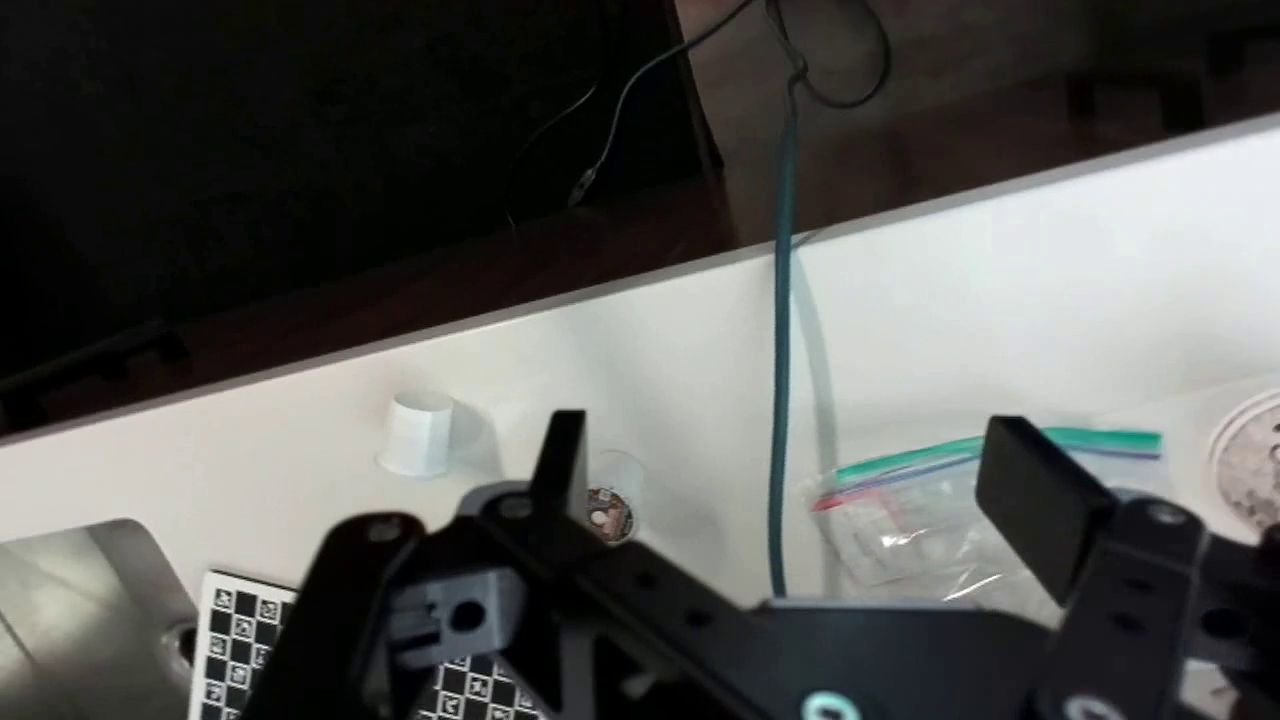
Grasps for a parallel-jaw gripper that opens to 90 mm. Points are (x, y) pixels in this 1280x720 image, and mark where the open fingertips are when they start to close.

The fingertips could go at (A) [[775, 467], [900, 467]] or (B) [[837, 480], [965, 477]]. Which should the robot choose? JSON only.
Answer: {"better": "B", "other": "finger_hits_object"}

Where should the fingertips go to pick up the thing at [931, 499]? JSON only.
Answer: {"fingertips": [[827, 470], [980, 436]]}

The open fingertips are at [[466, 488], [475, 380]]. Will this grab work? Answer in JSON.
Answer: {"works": false, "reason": "slips"}

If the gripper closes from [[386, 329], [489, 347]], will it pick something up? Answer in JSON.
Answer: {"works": false, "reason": "misses"}

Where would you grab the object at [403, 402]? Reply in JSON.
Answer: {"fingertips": [[368, 413], [483, 439]]}

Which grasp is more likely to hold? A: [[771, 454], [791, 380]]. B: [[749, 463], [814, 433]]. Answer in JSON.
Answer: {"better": "B", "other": "too_narrow"}

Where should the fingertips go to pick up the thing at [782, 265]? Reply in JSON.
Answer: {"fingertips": [[756, 416], [806, 418]]}

